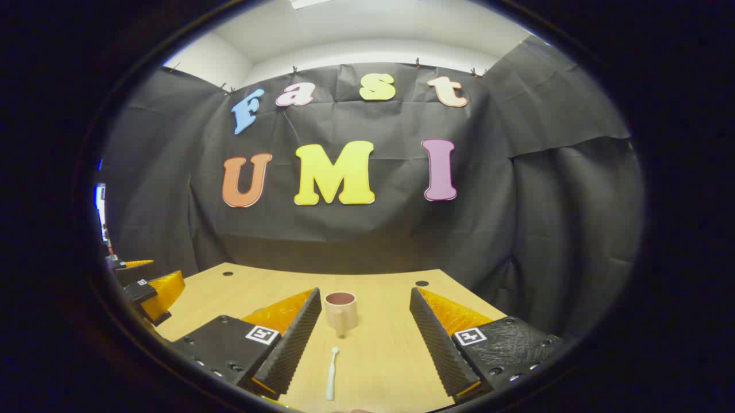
Along the viewing direction, how far away is pixel (262,128)?
Close to 791 millimeters.
farther from camera: pixel (401,317) or pixel (409,281)?
That would be pixel (409,281).
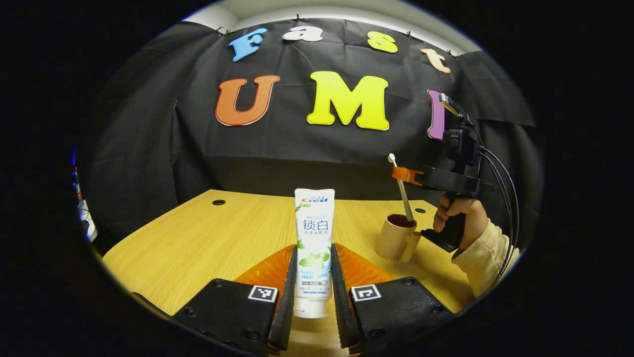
Along the viewing direction, how far away is pixel (273,169)?
Close to 618 millimeters.
